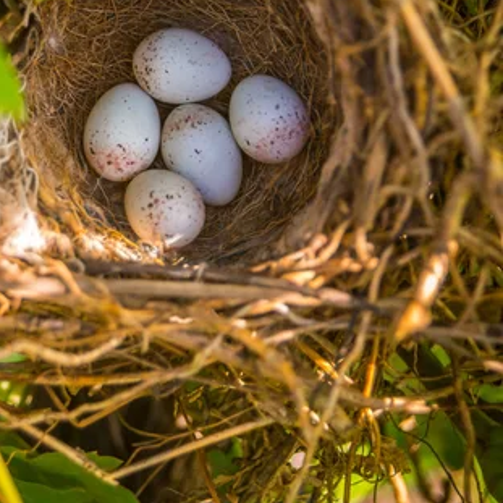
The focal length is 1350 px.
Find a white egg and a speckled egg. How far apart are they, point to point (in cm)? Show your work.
White egg: pixel (122, 133), depth: about 26.3 cm
Speckled egg: pixel (180, 67), depth: about 26.5 cm
Offset across the image: about 1.7 cm
Depth offset = 26.5 - 26.3 = 0.2 cm
Distance = sqrt(offset across the image^2 + depth offset^2) = sqrt(1.7^2 + 0.2^2) = 1.7 cm
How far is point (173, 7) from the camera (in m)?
0.269
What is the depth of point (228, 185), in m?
0.268
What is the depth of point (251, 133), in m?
0.258
